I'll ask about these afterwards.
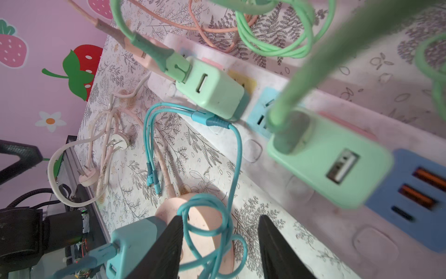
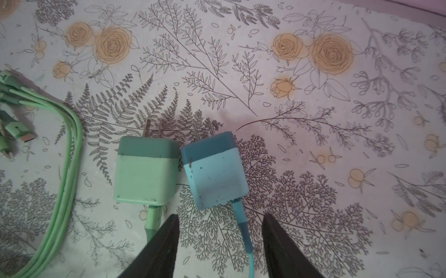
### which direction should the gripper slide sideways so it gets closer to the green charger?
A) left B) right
A)

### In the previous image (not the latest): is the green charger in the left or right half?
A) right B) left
A)

